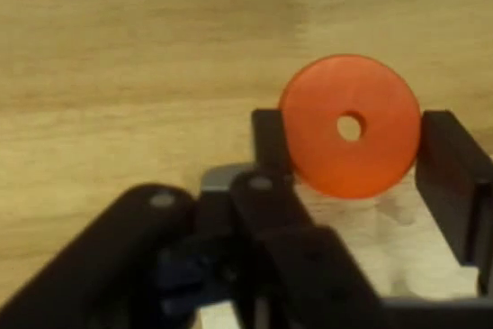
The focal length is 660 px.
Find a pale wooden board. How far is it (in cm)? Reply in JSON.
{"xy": [387, 226], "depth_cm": 23.3}
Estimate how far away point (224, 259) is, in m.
0.118
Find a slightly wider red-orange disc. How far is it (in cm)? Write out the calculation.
Pixel: (347, 85)
Endpoints: (339, 55), (368, 197)
Apparent span = √((368 - 339)² + (197 - 55)²) = 145 px
Physical span ≈ 3.5 cm
Depth = focal length × physical span / apparent span = 660 × 3.5 / 145 = 15.9 cm
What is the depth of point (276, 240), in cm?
10.1
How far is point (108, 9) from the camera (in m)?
0.232
